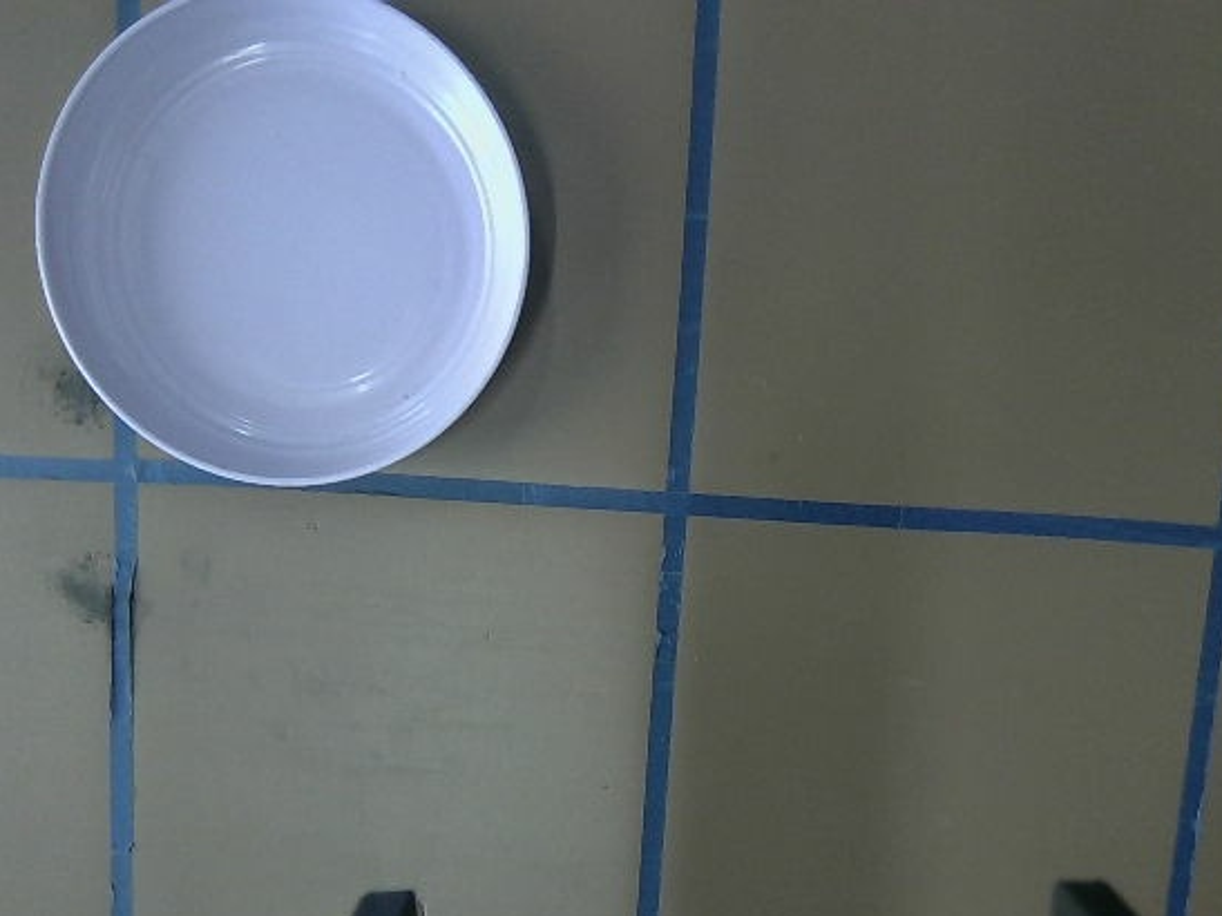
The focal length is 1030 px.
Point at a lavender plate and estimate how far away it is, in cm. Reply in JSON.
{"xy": [284, 235], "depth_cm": 43.6}
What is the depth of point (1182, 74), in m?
0.428
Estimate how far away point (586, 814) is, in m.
0.467
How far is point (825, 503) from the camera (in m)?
0.450
